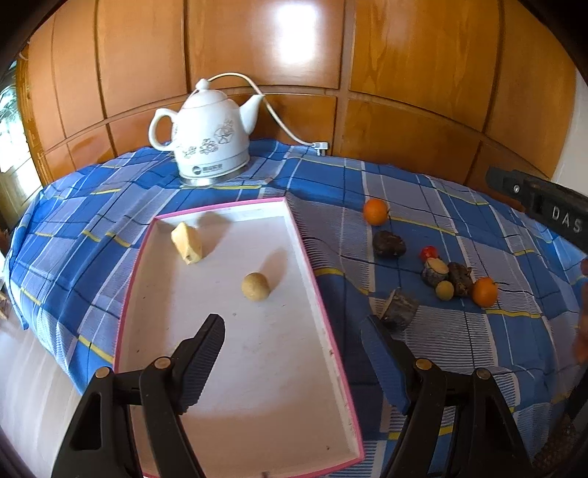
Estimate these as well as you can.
If the yellow chunk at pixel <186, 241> were shoved to the left across the picture, would it head toward the edge or the middle?
the edge
Would a gripper starting at the left edge of the image have less or more risk of hitting the yellow chunk than one at the right edge?
more
Would the white kettle need a longer hook than the small round fruit at pixel <254, 286> to pull it in to the camera?
yes
